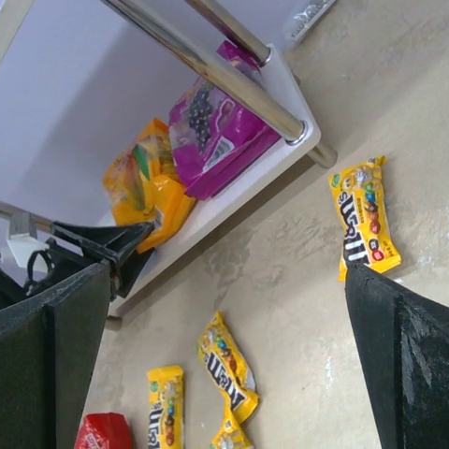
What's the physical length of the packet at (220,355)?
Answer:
115 millimetres
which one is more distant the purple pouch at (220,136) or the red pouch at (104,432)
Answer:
The red pouch
